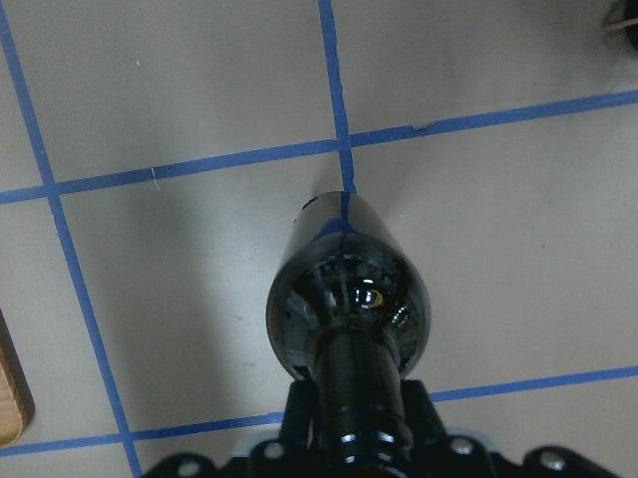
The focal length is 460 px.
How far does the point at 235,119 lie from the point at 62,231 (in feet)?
0.575

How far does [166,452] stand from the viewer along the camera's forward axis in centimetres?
43.9

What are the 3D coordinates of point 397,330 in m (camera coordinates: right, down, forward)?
(0.028, 0.036, 0.176)

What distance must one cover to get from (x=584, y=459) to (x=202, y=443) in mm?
401

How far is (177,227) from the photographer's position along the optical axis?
1.251 feet

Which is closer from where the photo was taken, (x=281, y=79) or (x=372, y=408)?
(x=372, y=408)

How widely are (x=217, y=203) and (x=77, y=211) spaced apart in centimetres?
11.7

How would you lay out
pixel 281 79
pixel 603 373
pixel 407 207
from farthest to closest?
pixel 603 373 > pixel 407 207 > pixel 281 79

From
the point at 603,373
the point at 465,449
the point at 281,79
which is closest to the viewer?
the point at 465,449

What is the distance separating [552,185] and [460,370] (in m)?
0.179

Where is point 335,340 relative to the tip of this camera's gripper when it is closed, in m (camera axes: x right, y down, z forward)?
(-0.007, -0.024, 0.000)

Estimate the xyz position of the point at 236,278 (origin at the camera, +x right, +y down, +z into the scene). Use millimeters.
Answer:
(-75, 36, 393)

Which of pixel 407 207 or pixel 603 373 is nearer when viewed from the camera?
pixel 407 207

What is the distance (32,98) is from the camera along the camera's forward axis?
1.166ft

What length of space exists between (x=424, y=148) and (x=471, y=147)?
0.037m

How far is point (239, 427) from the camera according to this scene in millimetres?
431

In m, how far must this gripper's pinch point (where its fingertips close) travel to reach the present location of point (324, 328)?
0.030

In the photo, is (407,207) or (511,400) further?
(511,400)

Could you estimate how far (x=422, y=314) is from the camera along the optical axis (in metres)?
0.188

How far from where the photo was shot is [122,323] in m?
0.405

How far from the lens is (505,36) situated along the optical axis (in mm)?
341

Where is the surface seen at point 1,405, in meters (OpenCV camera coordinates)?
(-0.301, 0.158, 0.425)

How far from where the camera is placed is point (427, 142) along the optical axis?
362 mm

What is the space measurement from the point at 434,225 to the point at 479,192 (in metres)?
0.045

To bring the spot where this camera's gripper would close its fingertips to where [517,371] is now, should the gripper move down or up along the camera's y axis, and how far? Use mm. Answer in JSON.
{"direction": "down", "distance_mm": 62}

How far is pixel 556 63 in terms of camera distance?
1.132ft

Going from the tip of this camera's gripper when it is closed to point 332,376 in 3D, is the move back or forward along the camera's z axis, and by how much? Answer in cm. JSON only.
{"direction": "back", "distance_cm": 1.9}
